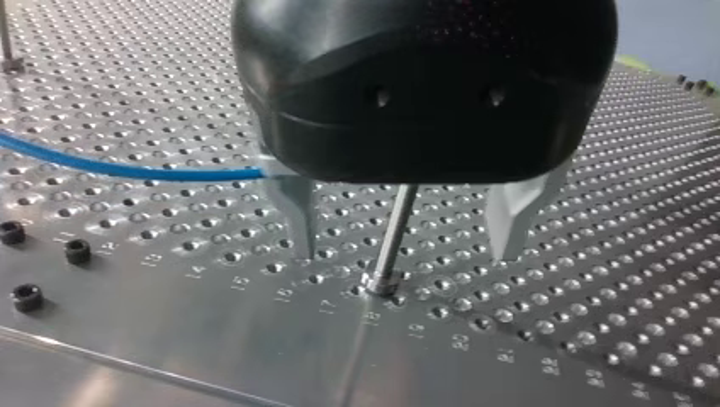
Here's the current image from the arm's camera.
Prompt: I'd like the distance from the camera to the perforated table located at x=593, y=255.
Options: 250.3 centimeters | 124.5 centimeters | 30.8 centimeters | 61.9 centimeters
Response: 30.8 centimeters

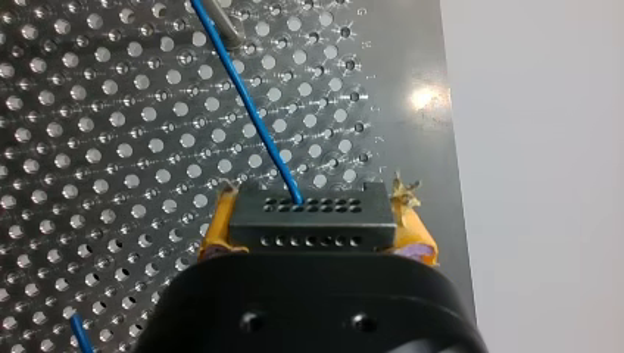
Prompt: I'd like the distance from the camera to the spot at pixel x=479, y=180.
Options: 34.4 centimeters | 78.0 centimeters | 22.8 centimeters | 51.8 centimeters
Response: 34.4 centimeters

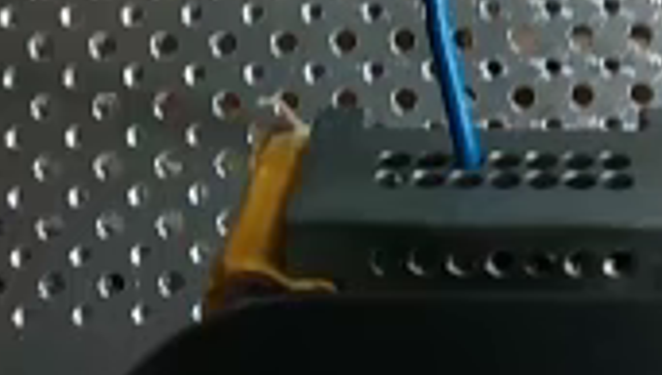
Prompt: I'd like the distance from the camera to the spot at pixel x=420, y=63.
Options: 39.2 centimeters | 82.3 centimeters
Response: 39.2 centimeters

